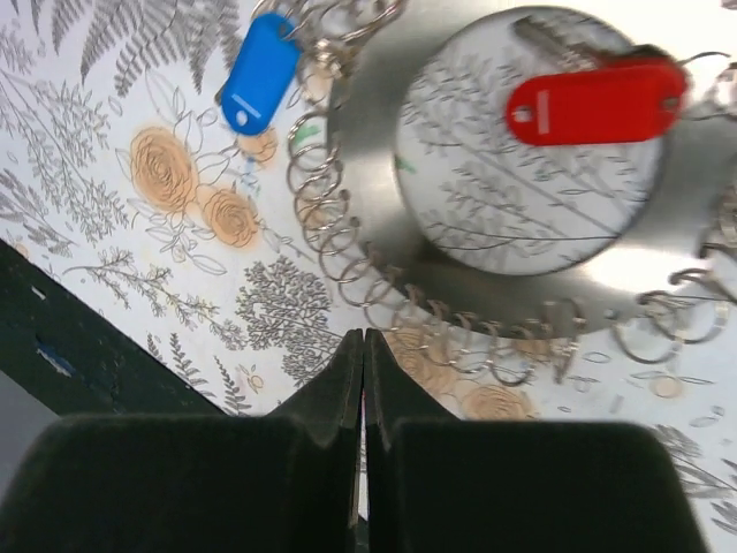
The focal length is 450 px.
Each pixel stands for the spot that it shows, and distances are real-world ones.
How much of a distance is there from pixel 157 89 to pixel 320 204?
0.090 metres

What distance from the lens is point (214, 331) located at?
24.1 centimetres

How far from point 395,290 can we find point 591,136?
0.092 meters

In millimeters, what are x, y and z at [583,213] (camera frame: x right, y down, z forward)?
(73, -23, 153)

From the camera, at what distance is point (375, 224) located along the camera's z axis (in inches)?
7.19

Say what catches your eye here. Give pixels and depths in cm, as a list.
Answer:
- red key (597, 101): 13.3 cm
- blue key (259, 72): 17.1 cm

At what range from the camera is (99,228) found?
24.4 centimetres

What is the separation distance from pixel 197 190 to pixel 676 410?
21.9cm

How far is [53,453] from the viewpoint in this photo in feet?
0.105

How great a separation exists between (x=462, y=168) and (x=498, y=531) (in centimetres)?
14.7

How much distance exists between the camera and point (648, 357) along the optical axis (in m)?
0.163

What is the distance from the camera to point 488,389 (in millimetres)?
193

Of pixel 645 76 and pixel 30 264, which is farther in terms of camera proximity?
pixel 30 264

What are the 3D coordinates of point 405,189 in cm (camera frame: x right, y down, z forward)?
(1.4, -3.5, 17.3)

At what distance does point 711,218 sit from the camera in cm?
13.9

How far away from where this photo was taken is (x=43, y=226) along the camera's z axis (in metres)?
0.261

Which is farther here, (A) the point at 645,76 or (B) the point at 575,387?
(B) the point at 575,387

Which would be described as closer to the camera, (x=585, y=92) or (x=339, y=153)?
(x=585, y=92)
